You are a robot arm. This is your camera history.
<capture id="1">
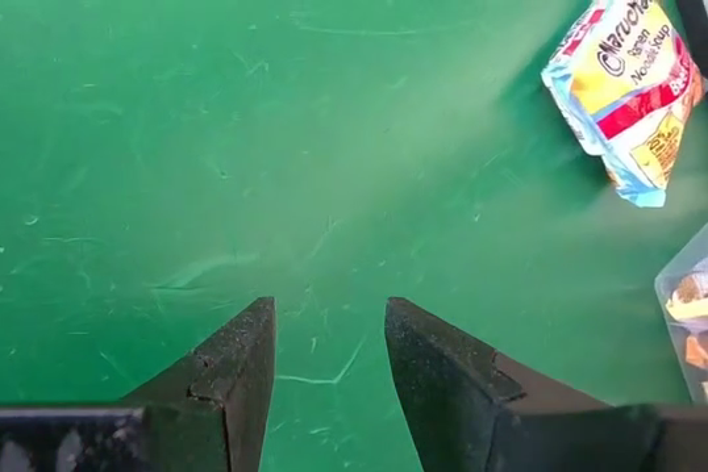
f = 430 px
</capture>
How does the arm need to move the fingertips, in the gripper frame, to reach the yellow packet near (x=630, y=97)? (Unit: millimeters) Right: 194 mm, up: 50 mm, forward: 174 mm.
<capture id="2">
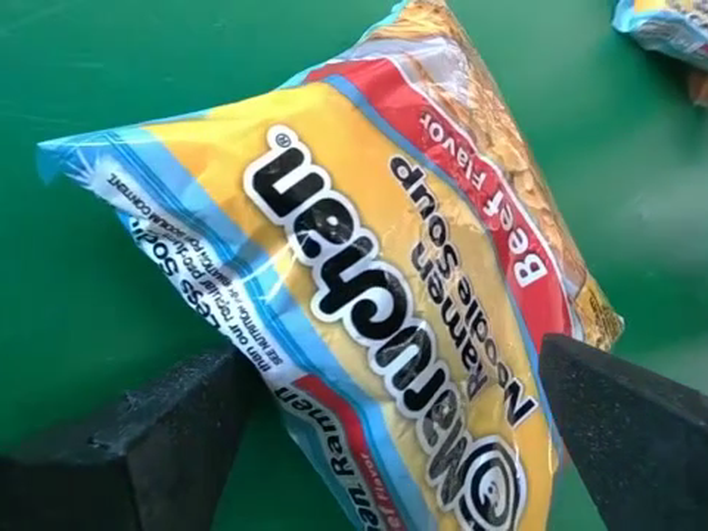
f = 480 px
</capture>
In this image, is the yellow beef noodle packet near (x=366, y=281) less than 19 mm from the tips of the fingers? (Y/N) N.
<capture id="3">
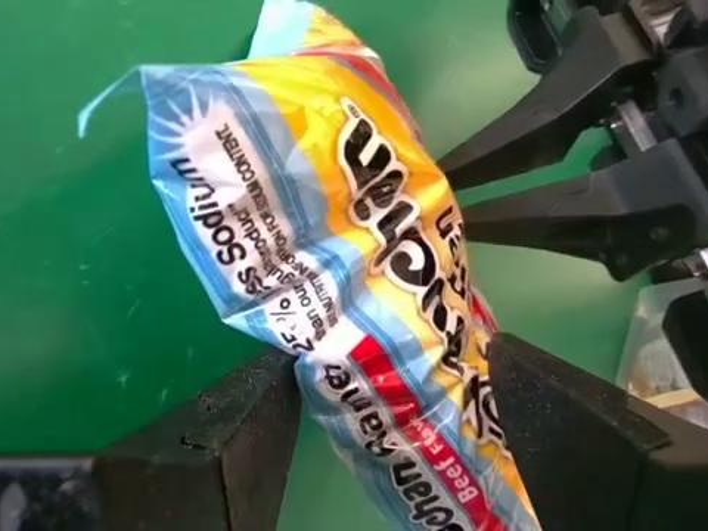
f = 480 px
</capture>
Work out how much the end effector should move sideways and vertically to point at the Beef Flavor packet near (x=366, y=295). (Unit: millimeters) Left: 8 mm, up: 15 mm.
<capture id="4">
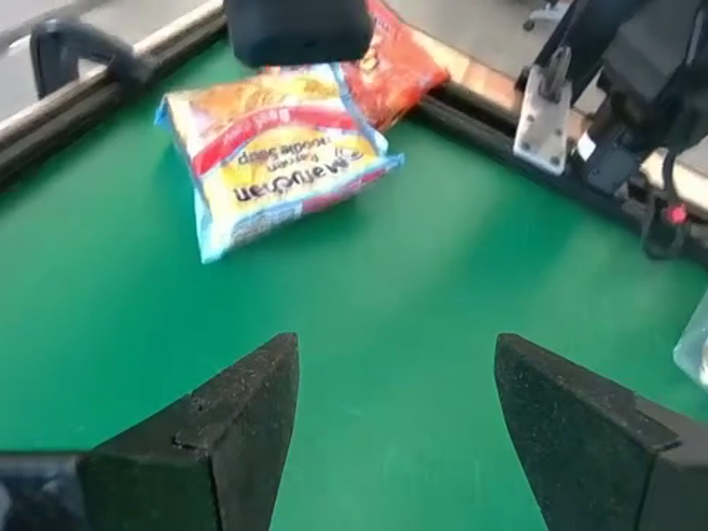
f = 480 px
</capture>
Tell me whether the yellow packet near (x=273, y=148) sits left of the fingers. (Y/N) Y.
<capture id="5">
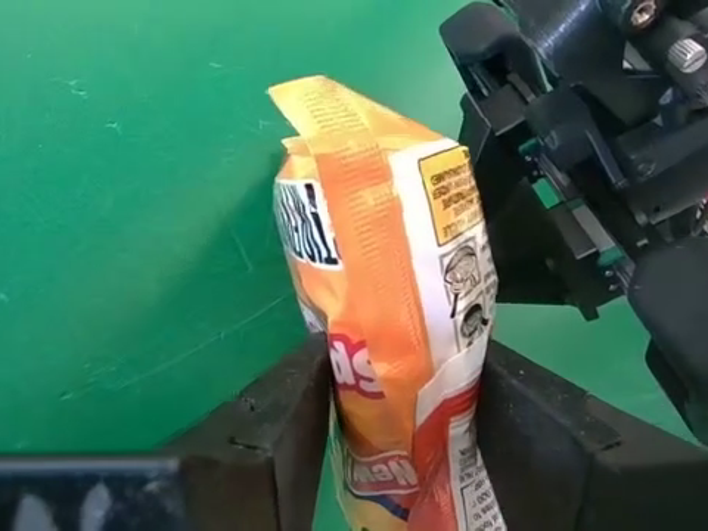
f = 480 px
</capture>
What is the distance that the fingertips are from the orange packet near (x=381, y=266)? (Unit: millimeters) Approx. 34 mm.
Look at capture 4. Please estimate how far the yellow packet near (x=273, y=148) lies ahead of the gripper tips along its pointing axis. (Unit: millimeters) Approx. 219 mm.
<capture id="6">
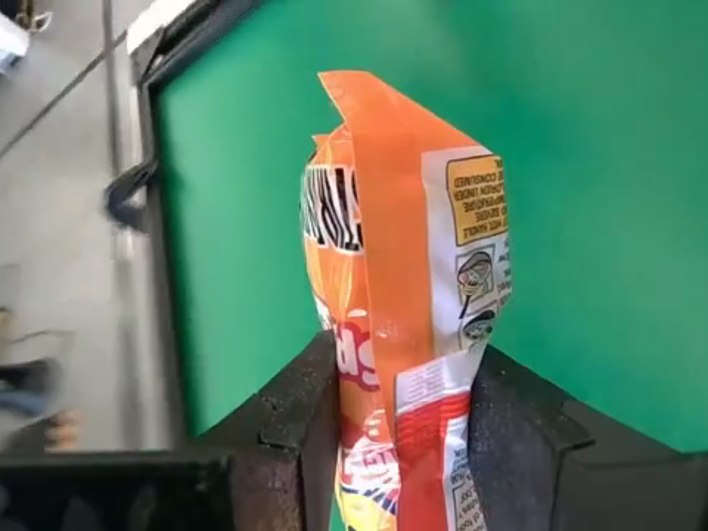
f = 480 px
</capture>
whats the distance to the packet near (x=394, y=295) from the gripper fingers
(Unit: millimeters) Approx. 33 mm.
